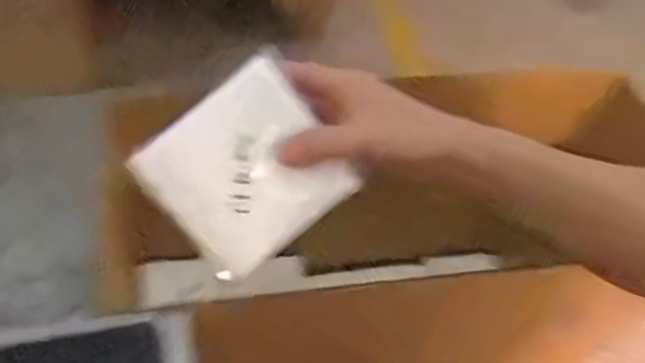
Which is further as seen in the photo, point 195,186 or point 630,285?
point 630,285

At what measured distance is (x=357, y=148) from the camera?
418mm

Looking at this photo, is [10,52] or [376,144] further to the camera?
[10,52]

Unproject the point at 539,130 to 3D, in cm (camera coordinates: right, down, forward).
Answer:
(28.5, -6.7, 82.8)

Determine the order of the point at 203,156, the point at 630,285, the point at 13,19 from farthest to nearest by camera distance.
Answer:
the point at 13,19, the point at 630,285, the point at 203,156

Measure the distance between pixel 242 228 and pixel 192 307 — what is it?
94mm

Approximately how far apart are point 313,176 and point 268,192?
0.034 m

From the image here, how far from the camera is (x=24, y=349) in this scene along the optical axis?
0.397 meters

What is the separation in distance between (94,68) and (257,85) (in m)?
1.249

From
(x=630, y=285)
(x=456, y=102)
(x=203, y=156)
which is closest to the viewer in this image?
(x=203, y=156)

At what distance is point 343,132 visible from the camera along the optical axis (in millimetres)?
418

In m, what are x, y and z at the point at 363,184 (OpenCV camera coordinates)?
(0.028, 0.002, 0.433)

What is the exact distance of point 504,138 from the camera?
0.440m

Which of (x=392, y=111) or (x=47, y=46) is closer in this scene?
(x=392, y=111)

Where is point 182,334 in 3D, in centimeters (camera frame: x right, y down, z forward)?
(-10.8, 11.8, 43.8)

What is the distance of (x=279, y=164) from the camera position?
1.361ft

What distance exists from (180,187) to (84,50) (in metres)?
1.228

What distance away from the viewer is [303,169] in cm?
41.6

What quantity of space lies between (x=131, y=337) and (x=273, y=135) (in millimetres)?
182

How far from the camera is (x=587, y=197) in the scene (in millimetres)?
448

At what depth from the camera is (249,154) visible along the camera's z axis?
413 mm

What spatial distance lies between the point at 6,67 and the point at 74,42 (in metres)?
0.219

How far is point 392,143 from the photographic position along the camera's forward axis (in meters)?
0.422
